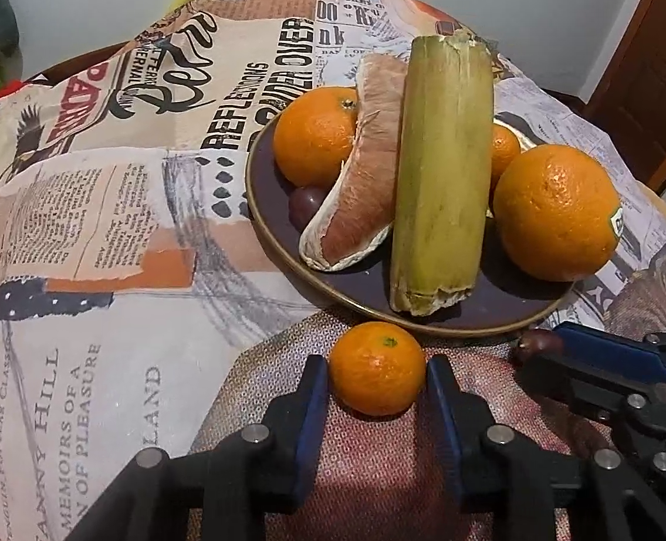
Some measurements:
Of the dark plate at (367, 285) and the small mandarin at (378, 376), the one farther from the camera is the dark plate.
The depth of the point at (244, 450) is 0.074 m.
The pomelo wedge at (361, 195) has a depth from the camera of 0.141 m.
Taking depth into account, the small mandarin at (378, 376) and the newspaper-print cloth at (85, 224) are 0.161 m apart.
Between the newspaper-print cloth at (85, 224) and the point at (271, 425), the greater distance from the camera belongs to the newspaper-print cloth at (85, 224).
The distance between the lens and the small dark fruit at (306, 200) is 0.160 m.
Ranking the point at (270, 133) and the point at (547, 10) by depth, the farther comes out as the point at (547, 10).
